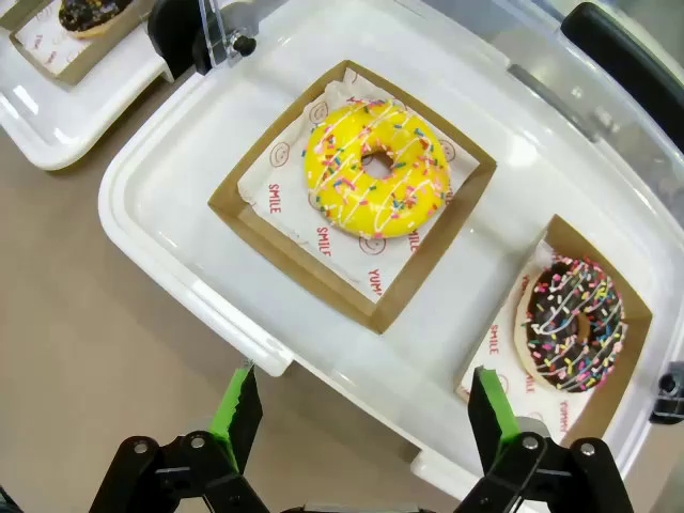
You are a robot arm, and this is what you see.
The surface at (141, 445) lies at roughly 87 mm from the camera.
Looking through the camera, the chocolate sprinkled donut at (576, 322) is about 228 mm away.
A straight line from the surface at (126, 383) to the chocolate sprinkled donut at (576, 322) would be 309 mm long.
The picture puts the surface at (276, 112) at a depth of 260 mm.
